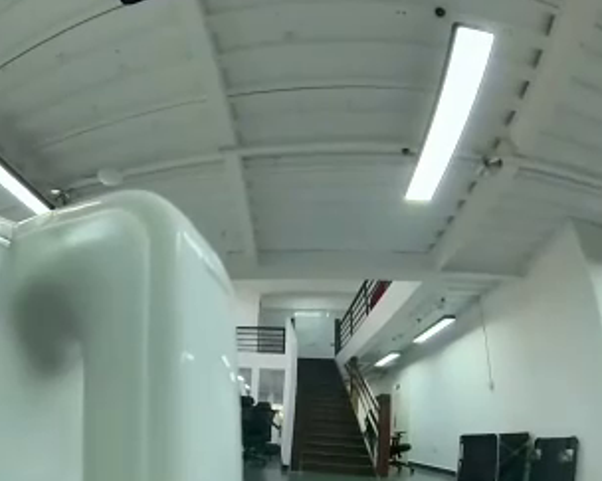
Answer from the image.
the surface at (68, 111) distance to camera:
1.65m.
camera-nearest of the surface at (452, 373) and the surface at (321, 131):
The surface at (321, 131).
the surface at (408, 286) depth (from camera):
3.75m.
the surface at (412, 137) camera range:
2.19m.
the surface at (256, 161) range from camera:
2.31m.
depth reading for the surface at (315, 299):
5.97m.
